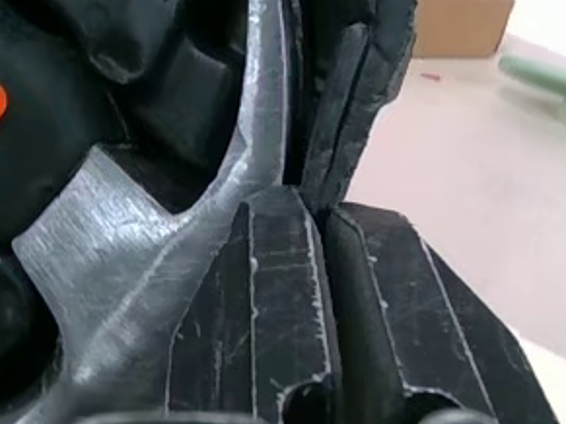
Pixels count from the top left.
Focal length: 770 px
Tell me the distance between the camera and the spot at 148,300. -> approximately 4.7 inches
does the spot at 51,413 exceed 10 inches in distance from the camera -> no
Camera-to-hammer at 156,261 range? -> approximately 4.6 inches
does the spot at 421,382 sit closer to the lens than the spot at 100,177 does -> yes
Check which of the spot at 261,265 and the spot at 39,139 is farther from the camera. -> the spot at 39,139
distance from camera to the spot at 345,82? -> approximately 4.5 inches
